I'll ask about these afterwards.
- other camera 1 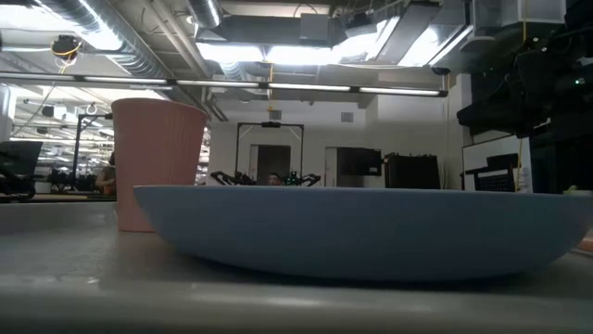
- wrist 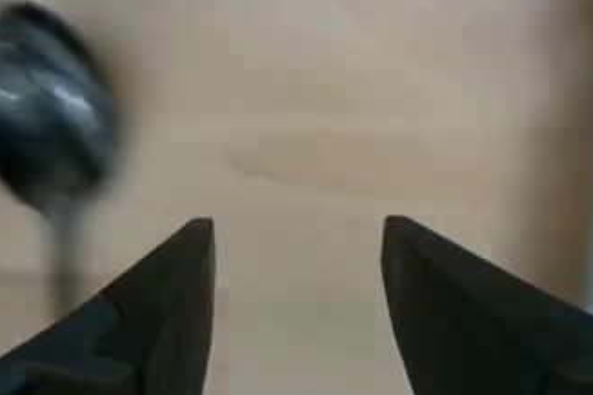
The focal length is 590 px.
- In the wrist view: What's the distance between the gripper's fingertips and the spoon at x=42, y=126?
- About 7.3 centimetres straight-line.
